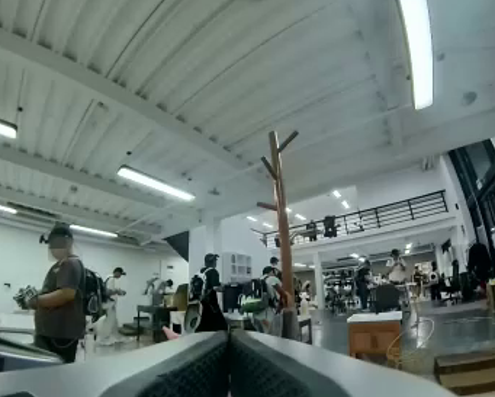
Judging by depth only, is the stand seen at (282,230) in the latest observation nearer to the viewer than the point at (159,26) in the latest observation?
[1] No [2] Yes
2
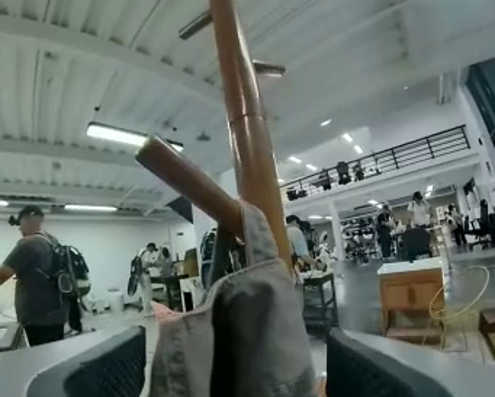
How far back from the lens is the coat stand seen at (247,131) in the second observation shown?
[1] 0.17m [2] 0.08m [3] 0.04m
1
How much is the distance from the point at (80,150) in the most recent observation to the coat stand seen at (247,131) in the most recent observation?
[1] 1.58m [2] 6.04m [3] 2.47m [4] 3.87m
4
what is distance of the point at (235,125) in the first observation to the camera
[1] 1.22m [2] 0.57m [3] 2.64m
3
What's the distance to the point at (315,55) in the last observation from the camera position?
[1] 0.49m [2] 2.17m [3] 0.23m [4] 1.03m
2
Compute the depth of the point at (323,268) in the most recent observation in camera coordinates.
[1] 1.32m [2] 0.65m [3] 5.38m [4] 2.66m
4
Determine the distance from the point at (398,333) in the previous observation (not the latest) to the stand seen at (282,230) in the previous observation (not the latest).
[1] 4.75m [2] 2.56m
2
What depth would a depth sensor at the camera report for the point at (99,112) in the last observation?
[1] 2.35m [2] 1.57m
1
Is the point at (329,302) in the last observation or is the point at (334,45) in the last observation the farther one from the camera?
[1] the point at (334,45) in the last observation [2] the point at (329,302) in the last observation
2
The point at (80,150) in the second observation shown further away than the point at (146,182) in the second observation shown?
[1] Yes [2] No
2
